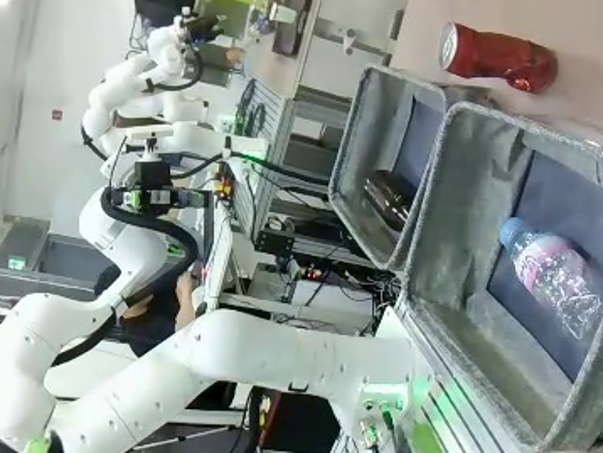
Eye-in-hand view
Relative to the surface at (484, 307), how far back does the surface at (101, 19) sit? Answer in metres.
4.60m
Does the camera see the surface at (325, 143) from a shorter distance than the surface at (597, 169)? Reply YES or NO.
NO
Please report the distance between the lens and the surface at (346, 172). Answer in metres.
0.94m
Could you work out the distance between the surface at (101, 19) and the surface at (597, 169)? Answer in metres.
5.52m
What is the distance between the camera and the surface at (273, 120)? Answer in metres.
2.39m
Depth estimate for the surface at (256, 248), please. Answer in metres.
2.70m
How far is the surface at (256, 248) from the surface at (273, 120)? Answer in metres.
0.61m
